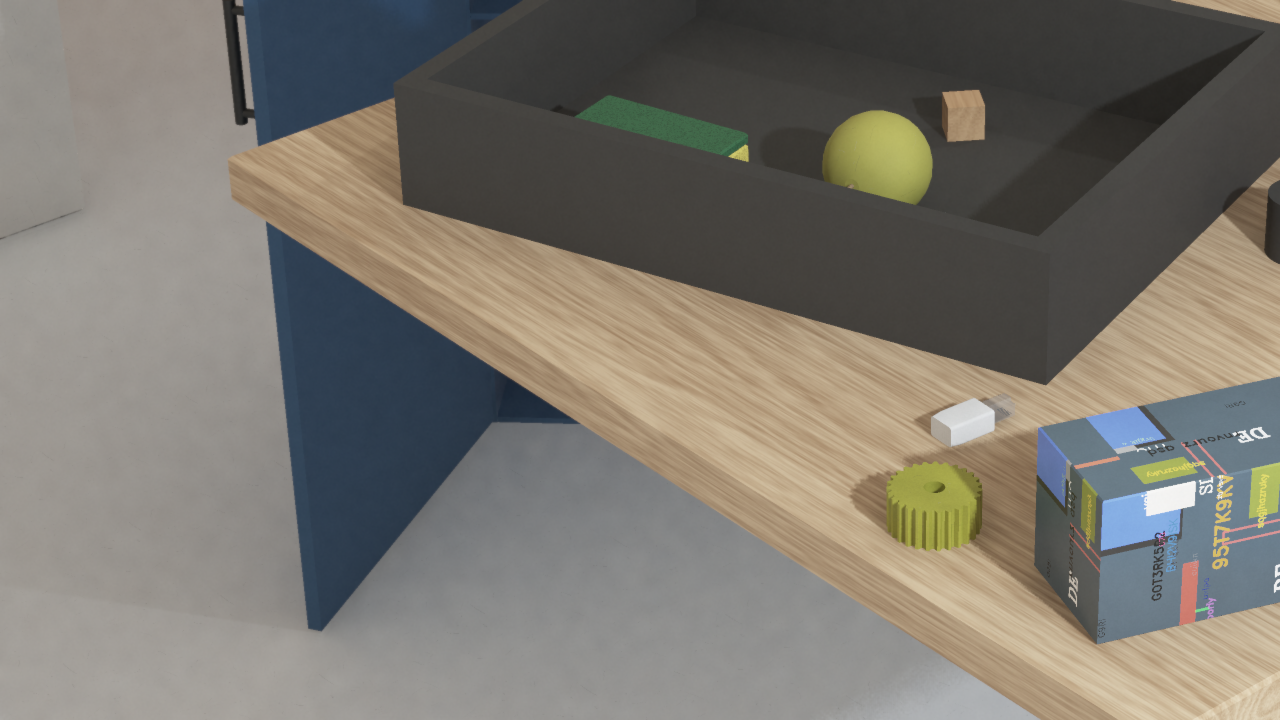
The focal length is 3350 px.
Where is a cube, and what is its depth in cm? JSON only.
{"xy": [963, 115], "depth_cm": 189.9}
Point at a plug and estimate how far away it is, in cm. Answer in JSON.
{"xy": [970, 419], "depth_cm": 162.8}
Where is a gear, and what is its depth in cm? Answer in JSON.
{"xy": [934, 506], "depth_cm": 154.6}
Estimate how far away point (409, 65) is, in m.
3.064
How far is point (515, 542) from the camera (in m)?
3.203
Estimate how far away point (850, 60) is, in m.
2.004
